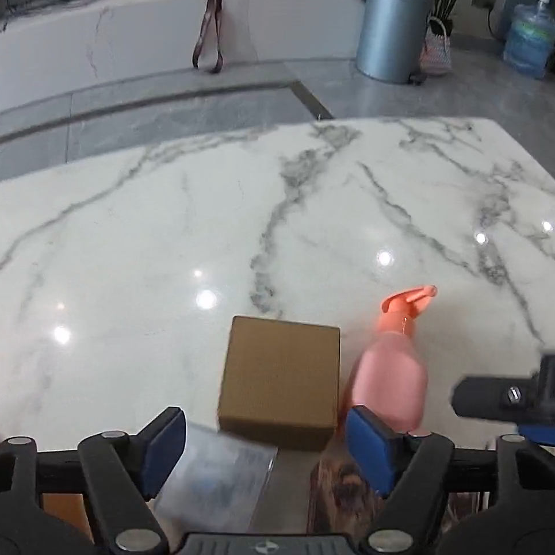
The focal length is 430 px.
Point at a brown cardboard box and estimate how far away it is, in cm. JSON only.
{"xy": [278, 382], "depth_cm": 22.9}
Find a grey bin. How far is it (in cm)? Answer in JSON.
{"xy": [392, 27], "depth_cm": 129.1}
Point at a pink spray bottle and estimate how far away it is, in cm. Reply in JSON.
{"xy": [389, 373], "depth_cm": 23.3}
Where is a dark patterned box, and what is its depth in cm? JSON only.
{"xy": [345, 490], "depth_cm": 21.4}
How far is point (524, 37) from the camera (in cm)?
171.9
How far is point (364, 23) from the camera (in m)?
1.413
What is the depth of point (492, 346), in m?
0.297
